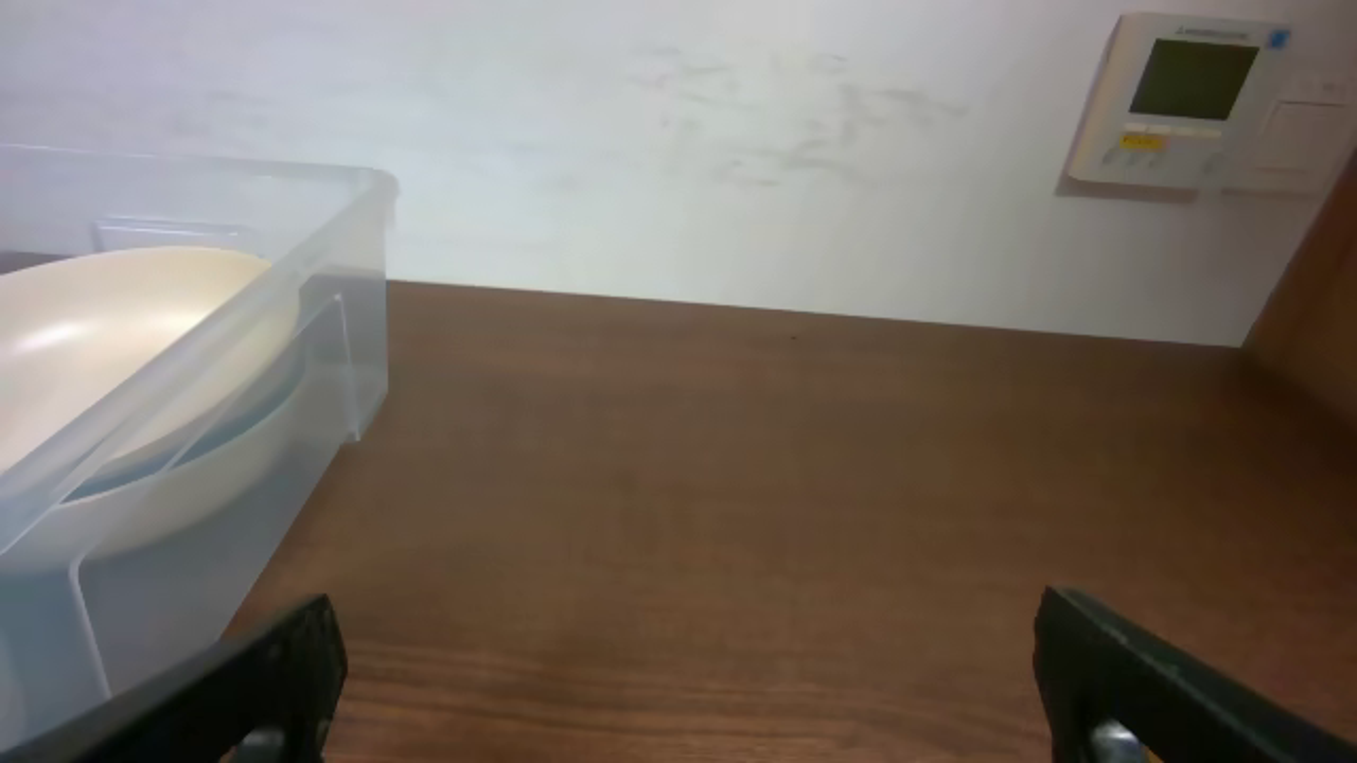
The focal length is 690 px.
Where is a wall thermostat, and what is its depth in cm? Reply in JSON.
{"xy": [1194, 71], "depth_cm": 51.5}
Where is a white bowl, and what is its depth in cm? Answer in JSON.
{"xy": [100, 308], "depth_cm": 38.4}
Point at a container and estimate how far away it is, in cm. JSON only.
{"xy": [138, 537], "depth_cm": 21.3}
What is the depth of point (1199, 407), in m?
0.533
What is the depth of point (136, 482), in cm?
20.1
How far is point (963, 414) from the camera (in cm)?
49.1
